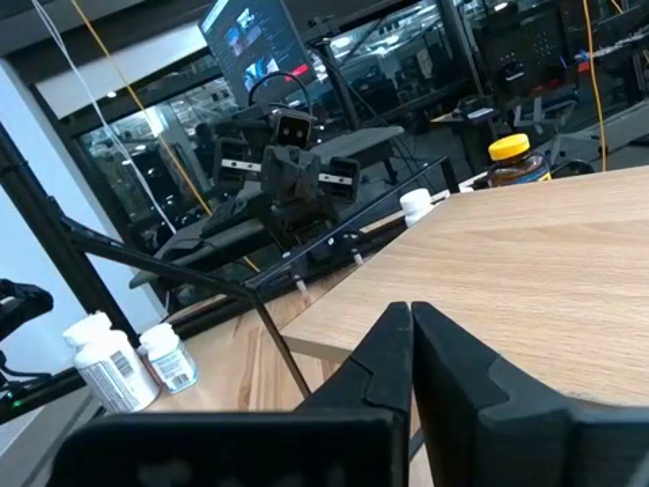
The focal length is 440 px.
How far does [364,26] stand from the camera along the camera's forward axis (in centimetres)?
339.3

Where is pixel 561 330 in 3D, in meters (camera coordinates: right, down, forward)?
(0.090, 0.033, 0.156)

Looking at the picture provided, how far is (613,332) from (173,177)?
3941mm

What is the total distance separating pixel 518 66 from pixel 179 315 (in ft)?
7.152

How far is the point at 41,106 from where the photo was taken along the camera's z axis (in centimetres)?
358.6

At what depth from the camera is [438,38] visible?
3.418 m

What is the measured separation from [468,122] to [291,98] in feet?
5.137

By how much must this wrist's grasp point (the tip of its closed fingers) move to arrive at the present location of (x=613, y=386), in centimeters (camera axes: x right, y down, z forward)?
(6.5, 2.5, 1.6)

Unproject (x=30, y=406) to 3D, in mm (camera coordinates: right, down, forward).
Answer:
(-501, 280, 807)

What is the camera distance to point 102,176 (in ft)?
12.350

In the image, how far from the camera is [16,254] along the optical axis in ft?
9.268

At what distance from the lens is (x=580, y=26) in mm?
2277

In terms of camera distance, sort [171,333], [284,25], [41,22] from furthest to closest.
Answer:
[41,22] > [284,25] > [171,333]

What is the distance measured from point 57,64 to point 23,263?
165.7 centimetres

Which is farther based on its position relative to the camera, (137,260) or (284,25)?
(284,25)

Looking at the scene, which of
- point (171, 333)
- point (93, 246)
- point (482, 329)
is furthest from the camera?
point (93, 246)

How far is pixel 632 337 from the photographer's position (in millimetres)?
137

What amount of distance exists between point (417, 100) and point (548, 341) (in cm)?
361.6

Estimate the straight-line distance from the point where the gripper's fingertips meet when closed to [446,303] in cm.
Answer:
11.1

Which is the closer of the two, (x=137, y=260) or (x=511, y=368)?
(x=511, y=368)

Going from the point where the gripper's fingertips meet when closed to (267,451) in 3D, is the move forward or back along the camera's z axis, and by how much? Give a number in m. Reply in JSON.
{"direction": "back", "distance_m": 0.071}

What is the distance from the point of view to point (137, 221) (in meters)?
3.865

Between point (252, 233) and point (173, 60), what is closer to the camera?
point (252, 233)

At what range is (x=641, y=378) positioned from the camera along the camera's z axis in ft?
0.399

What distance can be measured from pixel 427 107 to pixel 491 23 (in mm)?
1306

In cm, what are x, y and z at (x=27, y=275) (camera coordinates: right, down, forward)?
(-179.2, 19.3, 286.2)

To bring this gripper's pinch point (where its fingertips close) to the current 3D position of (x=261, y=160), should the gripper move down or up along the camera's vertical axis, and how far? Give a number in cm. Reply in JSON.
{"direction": "up", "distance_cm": 12.8}
